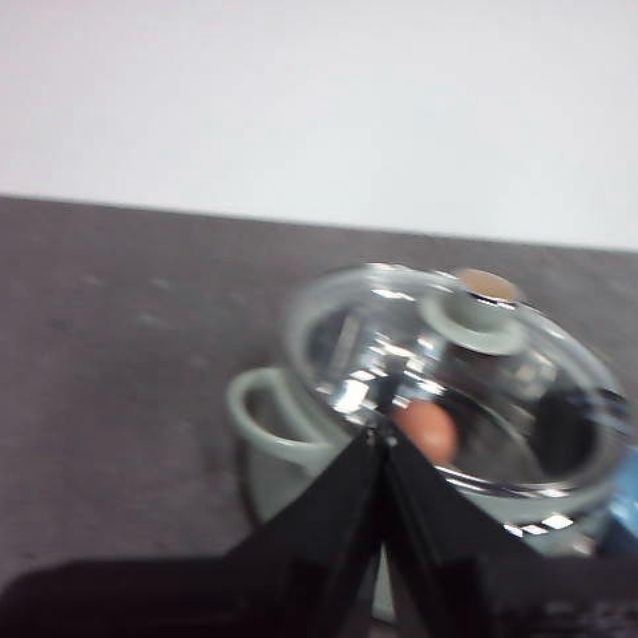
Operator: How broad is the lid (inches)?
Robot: To fit around the lid, the fingers should spread 4.5 inches.
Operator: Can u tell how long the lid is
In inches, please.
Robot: Based on the photo, the length of the lid is estimated at 9.1 inches.
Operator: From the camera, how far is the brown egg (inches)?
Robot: The z-distance from the camera to the brown egg is 16.0 inches.
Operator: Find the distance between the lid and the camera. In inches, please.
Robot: In camera coordinates, the lid has a depth of 18.8 inches.
